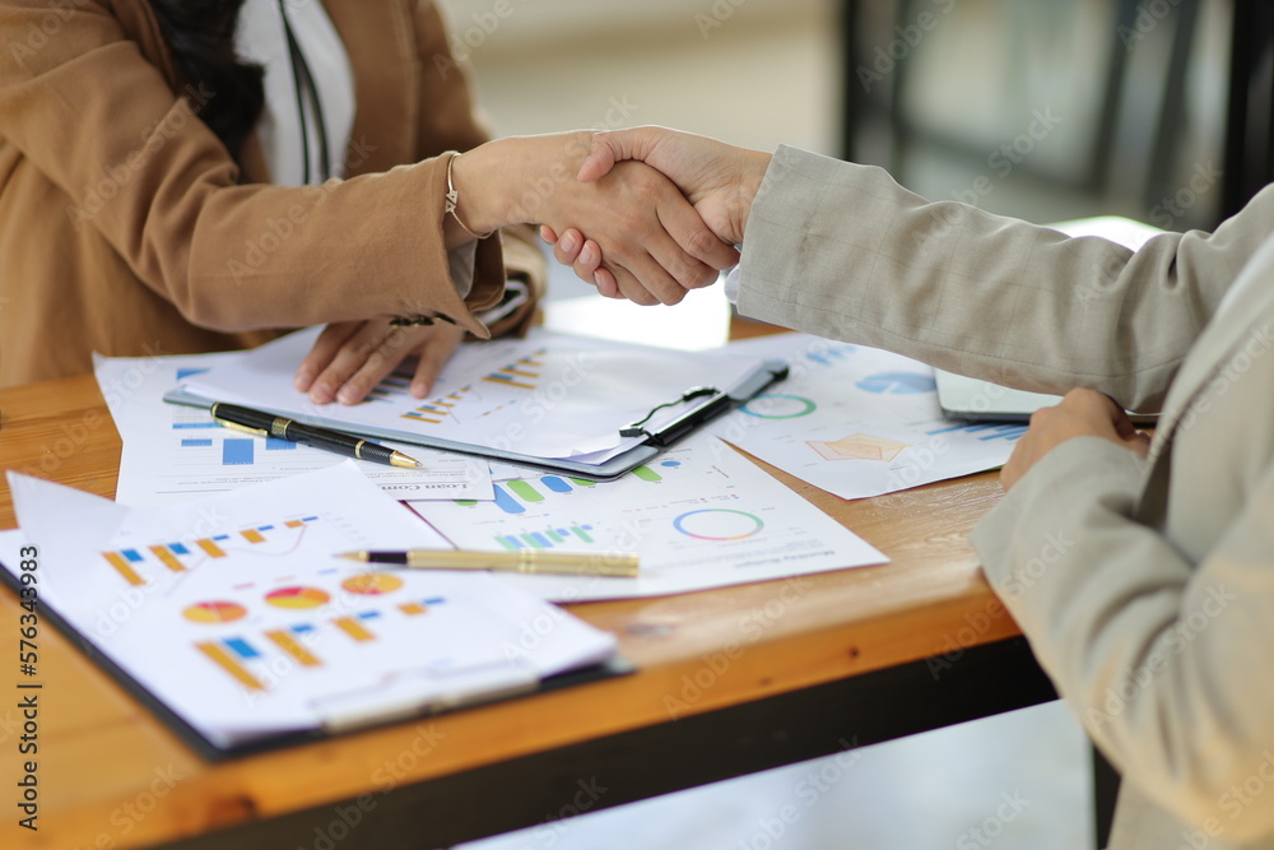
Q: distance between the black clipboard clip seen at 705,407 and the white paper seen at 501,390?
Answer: Around 12.2 cm
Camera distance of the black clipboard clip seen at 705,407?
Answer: Around 93.2 cm
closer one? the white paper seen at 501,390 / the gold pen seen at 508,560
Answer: The gold pen
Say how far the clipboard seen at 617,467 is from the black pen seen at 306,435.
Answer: Around 16.3 cm
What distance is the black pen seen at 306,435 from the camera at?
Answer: Around 90.1 cm
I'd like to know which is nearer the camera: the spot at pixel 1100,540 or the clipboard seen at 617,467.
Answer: The spot at pixel 1100,540
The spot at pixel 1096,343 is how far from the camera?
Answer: Around 82.8 cm
